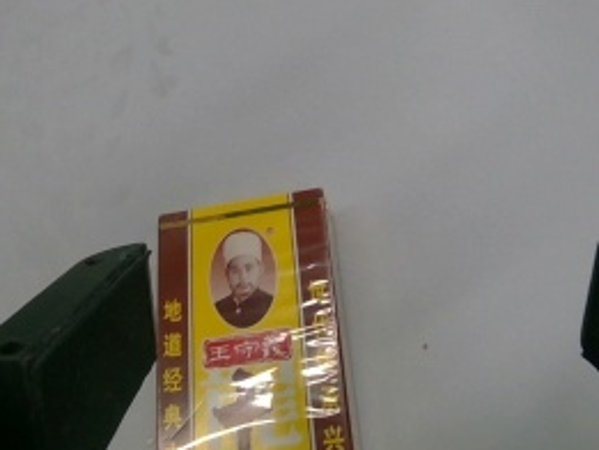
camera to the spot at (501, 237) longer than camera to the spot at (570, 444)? Yep
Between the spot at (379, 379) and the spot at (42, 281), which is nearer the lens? The spot at (379, 379)
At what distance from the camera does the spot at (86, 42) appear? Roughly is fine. Roughly 0.25 meters
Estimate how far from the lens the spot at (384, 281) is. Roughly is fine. Roughly 0.18 meters
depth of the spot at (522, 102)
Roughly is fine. Roughly 0.19 meters
